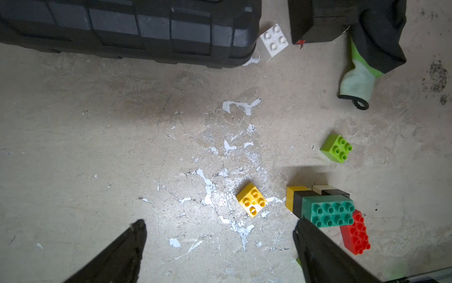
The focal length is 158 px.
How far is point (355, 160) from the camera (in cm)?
28.1
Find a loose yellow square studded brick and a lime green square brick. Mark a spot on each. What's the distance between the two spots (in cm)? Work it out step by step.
Loose yellow square studded brick: pixel (252, 200), depth ≈ 22.7 cm
Lime green square brick: pixel (336, 147), depth ≈ 24.4 cm
Gap in the image plane ≈ 15.0 cm
Depth gap = 24.4 - 22.7 = 1.7 cm
Straight-line distance = √(gap in the image plane² + depth gap²) = √(15.0² + 1.7²) = 15.1 cm
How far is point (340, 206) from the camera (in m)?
0.211
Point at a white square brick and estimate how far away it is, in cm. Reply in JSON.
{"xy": [273, 41], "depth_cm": 22.0}
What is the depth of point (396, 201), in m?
0.303
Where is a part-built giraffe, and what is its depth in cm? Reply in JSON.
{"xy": [327, 213], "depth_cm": 20.7}
